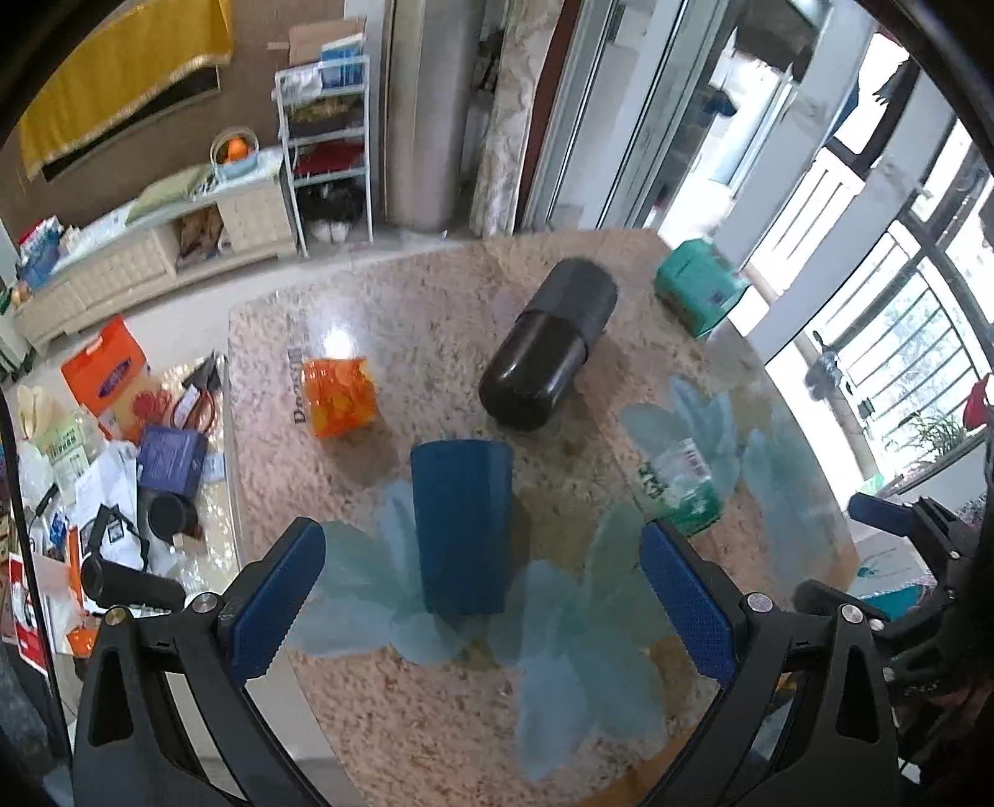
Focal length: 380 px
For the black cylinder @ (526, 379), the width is 6.7 centimeters.
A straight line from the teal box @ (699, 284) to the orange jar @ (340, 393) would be 40.3 centimeters long.
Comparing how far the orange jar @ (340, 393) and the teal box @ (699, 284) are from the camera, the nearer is the orange jar.
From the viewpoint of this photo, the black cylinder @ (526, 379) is 29.3 centimeters away.
